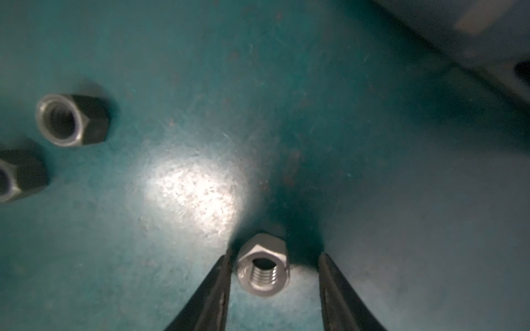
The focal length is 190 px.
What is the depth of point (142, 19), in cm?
8.2
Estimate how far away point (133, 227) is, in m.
0.100
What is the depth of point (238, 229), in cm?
9.7
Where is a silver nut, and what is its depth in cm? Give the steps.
Position in the image: (262, 256)
Endpoints: (237, 265), (288, 265)
Size in the image = 288 − 237 = 51 px
Physical size ≈ 2.5 cm
Distance = focal length × physical size ÷ size in the image = 190 × 2.5 ÷ 51 = 9.3 cm
